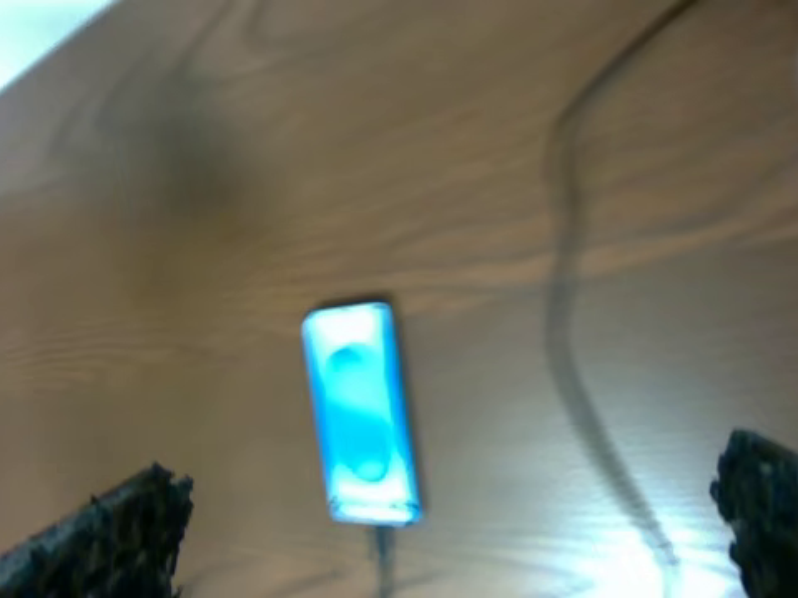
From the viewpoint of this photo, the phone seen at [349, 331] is 0.391 meters away.
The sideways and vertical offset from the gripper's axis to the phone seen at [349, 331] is 0.058 meters to the left and 0.114 meters down.
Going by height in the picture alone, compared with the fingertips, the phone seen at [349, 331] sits higher.
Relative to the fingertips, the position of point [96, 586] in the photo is lower.
